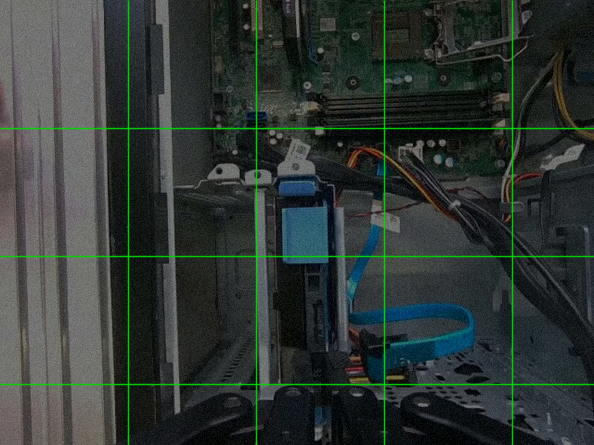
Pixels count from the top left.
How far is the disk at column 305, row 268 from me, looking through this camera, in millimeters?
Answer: Approx. 175 mm.
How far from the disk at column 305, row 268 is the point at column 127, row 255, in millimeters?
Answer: Approx. 80 mm.
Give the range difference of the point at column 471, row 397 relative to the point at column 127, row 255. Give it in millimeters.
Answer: Approx. 69 mm.
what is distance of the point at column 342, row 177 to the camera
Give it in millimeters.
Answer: Approx. 246 mm.
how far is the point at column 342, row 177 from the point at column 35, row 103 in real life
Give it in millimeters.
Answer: Approx. 308 mm.
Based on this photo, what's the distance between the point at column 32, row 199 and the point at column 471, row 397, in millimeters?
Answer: Approx. 399 mm.
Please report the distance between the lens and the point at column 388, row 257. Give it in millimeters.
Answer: Approx. 326 mm.
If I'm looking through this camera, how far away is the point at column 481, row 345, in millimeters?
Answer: Approx. 312 mm.
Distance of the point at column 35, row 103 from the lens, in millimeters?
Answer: Approx. 345 mm.
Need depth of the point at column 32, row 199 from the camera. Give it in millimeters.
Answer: Approx. 344 mm.
